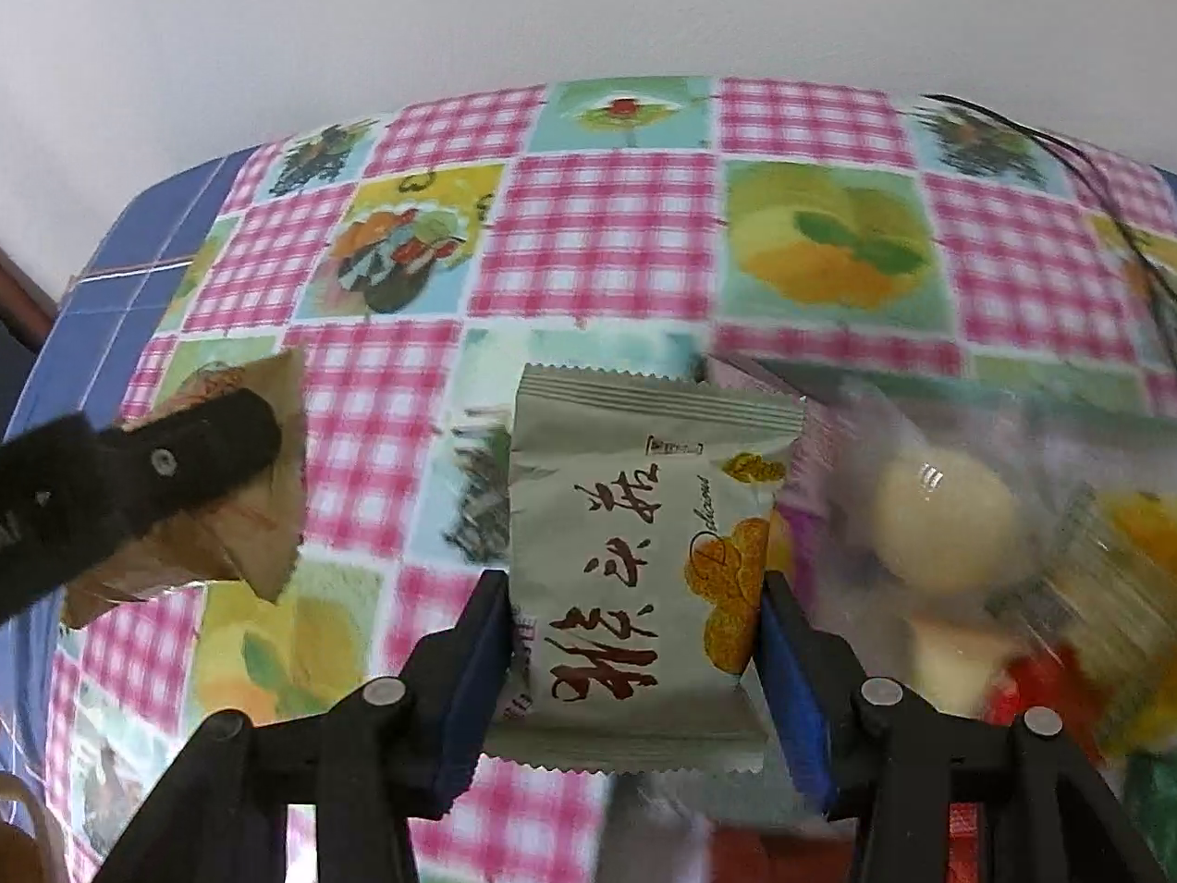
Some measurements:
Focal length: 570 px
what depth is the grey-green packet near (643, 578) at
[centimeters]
Roughly 10.5 cm

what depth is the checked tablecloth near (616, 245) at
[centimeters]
Roughly 28.0 cm

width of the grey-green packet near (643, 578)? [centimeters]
Roughly 4.9 cm

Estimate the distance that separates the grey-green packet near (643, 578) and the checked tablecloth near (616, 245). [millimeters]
Roughly 213 mm

